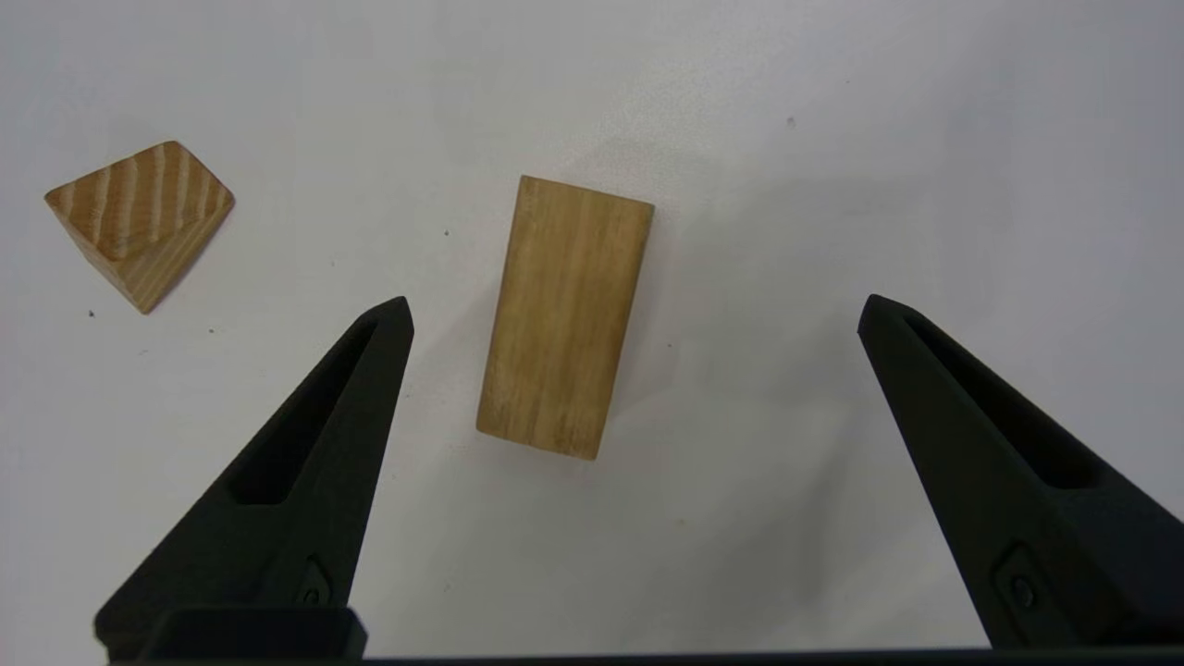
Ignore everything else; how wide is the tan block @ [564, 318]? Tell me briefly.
Looks like 2.9cm.
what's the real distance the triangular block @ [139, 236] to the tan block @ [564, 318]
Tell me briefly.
Somewhere around 11.5cm.
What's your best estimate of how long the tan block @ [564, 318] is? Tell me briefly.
5.8cm or so.
